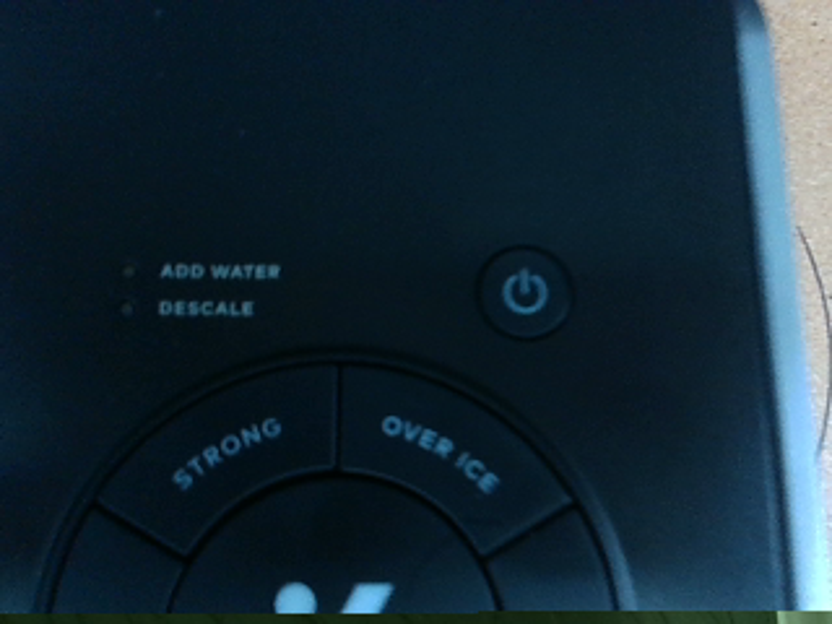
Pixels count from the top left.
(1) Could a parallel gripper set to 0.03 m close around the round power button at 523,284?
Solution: Yep.
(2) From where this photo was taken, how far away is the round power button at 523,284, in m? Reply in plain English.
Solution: The round power button at 523,284 sits about 0.102 m away.
